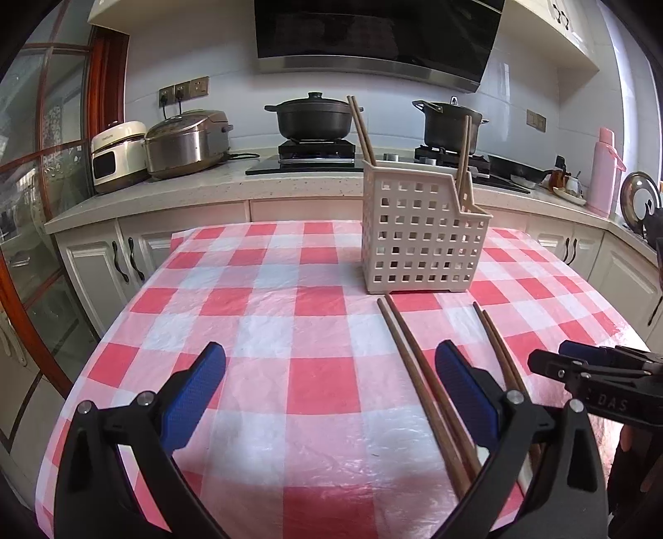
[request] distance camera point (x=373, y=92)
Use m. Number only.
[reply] 0.856
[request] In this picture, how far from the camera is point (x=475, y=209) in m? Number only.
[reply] 0.278
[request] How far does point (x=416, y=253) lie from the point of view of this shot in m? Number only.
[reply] 0.274
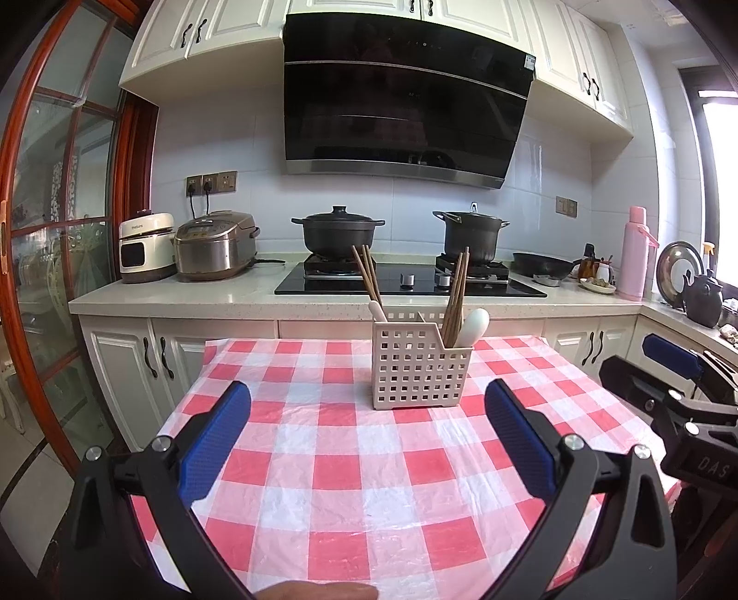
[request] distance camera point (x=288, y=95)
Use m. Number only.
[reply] 0.759
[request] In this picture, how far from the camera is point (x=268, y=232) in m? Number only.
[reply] 1.135
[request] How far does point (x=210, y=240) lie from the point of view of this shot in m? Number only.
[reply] 0.754
